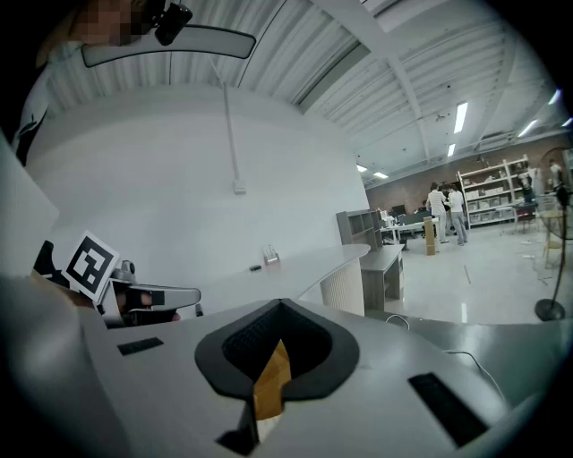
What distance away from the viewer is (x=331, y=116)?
64.74 inches

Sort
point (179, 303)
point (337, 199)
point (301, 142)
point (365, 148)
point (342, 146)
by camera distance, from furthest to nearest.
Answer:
point (365, 148), point (342, 146), point (337, 199), point (301, 142), point (179, 303)

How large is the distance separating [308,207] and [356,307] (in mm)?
864

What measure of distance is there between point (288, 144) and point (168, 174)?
3.376 feet

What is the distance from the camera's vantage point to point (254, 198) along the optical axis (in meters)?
0.924

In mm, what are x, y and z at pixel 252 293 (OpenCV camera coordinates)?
(-119, 235, 465)

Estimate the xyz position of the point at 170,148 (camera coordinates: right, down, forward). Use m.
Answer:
(-0.752, -0.542, 0.642)

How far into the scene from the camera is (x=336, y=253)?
82.1 cm

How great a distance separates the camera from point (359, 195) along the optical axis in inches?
69.15

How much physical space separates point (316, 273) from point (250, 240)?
1.638 feet

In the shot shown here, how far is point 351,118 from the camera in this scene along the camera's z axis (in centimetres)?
169.1

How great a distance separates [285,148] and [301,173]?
0.911 ft

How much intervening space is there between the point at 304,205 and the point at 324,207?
258 millimetres

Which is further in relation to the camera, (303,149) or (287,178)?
(303,149)

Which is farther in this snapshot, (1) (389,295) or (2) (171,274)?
(1) (389,295)

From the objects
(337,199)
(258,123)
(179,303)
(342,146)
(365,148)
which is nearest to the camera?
(179,303)

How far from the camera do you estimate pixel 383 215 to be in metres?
3.426

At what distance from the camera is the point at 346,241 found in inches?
52.47

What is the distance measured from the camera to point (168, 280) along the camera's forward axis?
0.582 metres

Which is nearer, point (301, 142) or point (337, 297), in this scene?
point (337, 297)

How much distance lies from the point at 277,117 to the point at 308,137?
0.410m

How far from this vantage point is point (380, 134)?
6.824ft

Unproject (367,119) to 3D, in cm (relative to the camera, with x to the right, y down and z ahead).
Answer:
(140.0, -189.0, 169.2)
